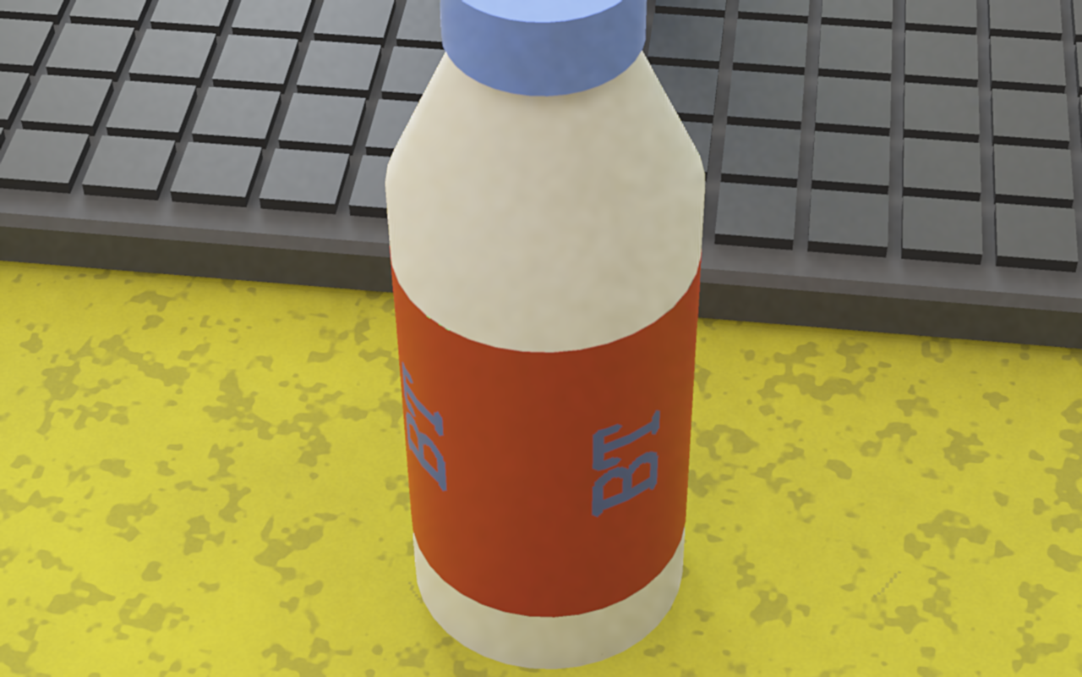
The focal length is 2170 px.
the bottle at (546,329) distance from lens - 13 inches.
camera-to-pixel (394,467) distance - 17 inches.
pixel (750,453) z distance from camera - 17 inches.
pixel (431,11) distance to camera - 20 inches.
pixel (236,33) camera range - 20 inches.
